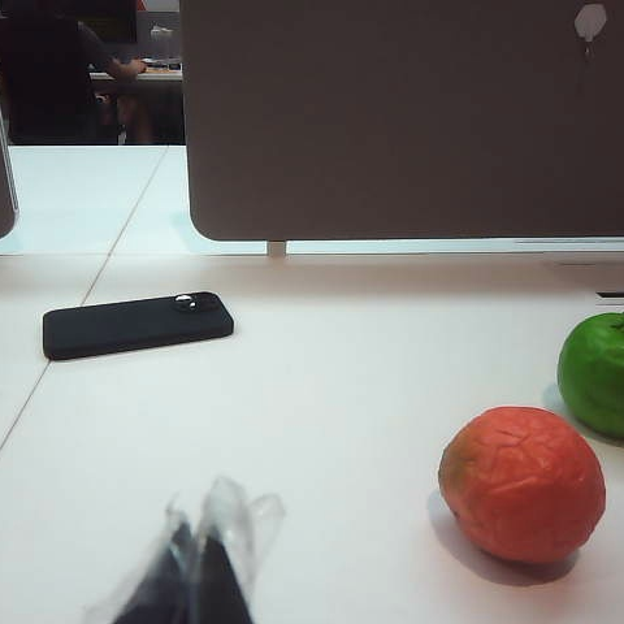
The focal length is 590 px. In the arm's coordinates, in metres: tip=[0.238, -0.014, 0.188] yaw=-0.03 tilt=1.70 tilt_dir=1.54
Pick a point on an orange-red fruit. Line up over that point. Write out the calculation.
Orange-red fruit: at (524, 485)
Where the gripper would land: below the image
Error right in the image: about 0.128 m
Error up in the image: about 0.147 m
Image right, in the arm's axes = (cos(yaw), sin(yaw)) = (cos(-0.03), sin(-0.03)) = (1.000, -0.030)
Image up, in the arm's axes = (-sin(yaw), cos(yaw)) = (0.030, 1.000)
Move = error right * image right + error up * image up = 0.128 * (1.000, -0.030) + 0.147 * (0.030, 1.000) = (0.132, 0.143) m
Goal = tip + move = (0.238, -0.014) + (0.132, 0.143) = (0.370, 0.129) m
Distance to move = sqrt(0.132^2 + 0.143^2) = 0.195 m
Lined up before the move (within 0.02 m)? 0.195 >= 0.02, so no
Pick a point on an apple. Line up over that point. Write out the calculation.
Apple: at (609, 372)
Where the gripper would land: below the image
Error right in the image: about 0.224 m
Error up in the image: about 0.255 m
Image right, in the arm's axes = (cos(yaw), sin(yaw)) = (cos(-0.03), sin(-0.03)) = (1.000, -0.030)
Image up, in the arm's axes = (-sin(yaw), cos(yaw)) = (0.030, 1.000)
Move = error right * image right + error up * image up = 0.224 * (1.000, -0.030) + 0.255 * (0.030, 1.000) = (0.232, 0.248) m
Goal = tip + move = (0.238, -0.014) + (0.232, 0.248) = (0.470, 0.234) m
Distance to move = sqrt(0.232^2 + 0.248^2) = 0.340 m
Lined up before the move (within 0.02 m)? 0.340 >= 0.02, so no
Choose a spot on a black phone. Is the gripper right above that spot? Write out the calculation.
Black phone: at (139, 324)
Where the gripper would land: below the image
Error right in the image: about -0.097 m
Error up in the image: about 0.403 m
Image right, in the arm's axes = (cos(yaw), sin(yaw)) = (cos(-0.03), sin(-0.03)) = (1.000, -0.030)
Image up, in the arm's axes = (-sin(yaw), cos(yaw)) = (0.030, 1.000)
Move = error right * image right + error up * image up = -0.097 * (1.000, -0.030) + 0.403 * (0.030, 1.000) = (-0.085, 0.406) m
Goal = tip + move = (0.238, -0.014) + (-0.085, 0.406) = (0.153, 0.392) m
Distance to move = sqrt((-0.085)^2 + 0.406^2) = 0.415 m
Lined up (within 0.02 m)? 0.415 >= 0.02, so no
